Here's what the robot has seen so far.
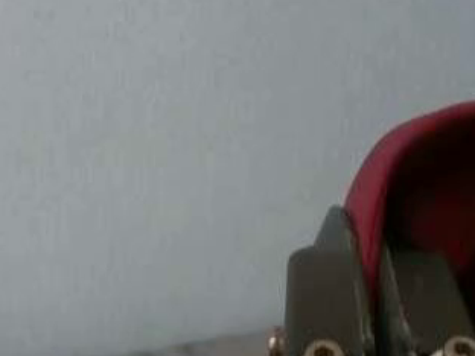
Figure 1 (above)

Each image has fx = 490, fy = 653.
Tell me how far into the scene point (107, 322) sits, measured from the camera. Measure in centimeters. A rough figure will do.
around 59 centimeters

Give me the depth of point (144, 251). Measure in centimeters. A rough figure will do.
around 55 centimeters

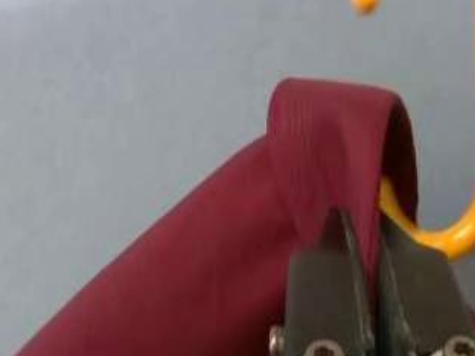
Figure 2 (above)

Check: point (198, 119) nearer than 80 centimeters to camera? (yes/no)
yes

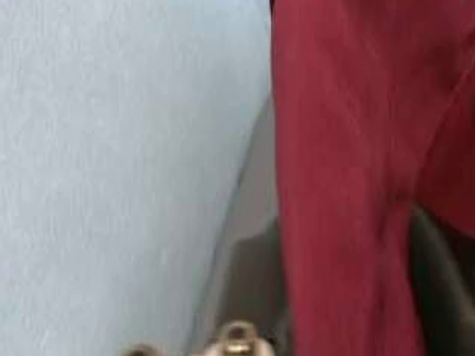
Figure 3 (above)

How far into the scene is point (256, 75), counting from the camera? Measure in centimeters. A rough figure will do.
around 76 centimeters

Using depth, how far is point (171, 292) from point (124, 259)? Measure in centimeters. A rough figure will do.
around 7 centimeters

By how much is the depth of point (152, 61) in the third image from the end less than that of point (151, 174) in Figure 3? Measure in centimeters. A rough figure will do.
8 centimeters

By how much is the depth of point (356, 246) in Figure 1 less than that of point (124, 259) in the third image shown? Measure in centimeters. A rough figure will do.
40 centimeters

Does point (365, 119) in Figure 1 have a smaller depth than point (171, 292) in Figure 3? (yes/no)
yes

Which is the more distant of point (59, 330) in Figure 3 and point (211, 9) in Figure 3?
point (211, 9) in Figure 3

